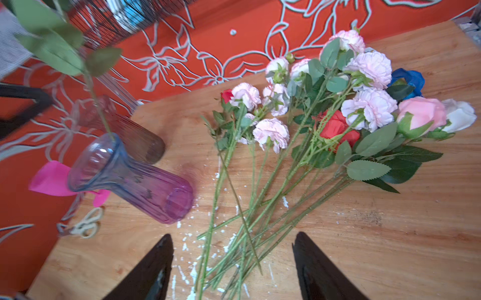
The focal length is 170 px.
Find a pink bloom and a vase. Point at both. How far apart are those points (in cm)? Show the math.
Pink bloom: at (271, 128), depth ≈ 35.6 cm
Vase: at (154, 190), depth ≈ 33.3 cm
Offset in the image plane ≈ 26.4 cm
Depth offset = 35.6 - 33.3 = 2.3 cm
Straight-line distance = √(offset in the image plane² + depth offset²) = √(26.4² + 2.3²) = 26.5 cm
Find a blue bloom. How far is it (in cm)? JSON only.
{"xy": [413, 77], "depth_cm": 29.8}
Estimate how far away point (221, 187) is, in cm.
40.9
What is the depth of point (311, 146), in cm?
30.8
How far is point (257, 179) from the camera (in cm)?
38.3
